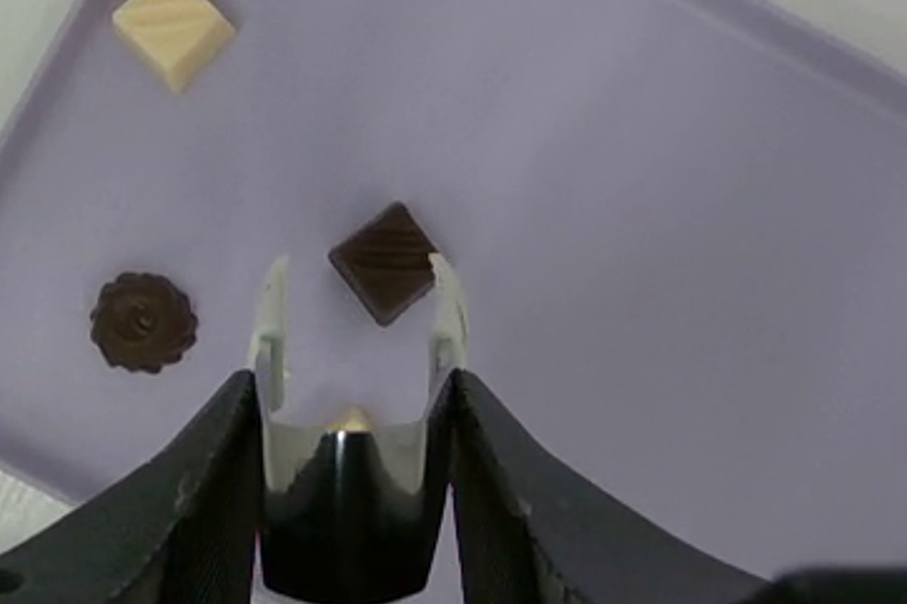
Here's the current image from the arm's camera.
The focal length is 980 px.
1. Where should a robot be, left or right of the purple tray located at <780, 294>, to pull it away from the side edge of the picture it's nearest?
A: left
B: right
A
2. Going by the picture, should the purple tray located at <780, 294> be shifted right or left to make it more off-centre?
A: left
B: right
B
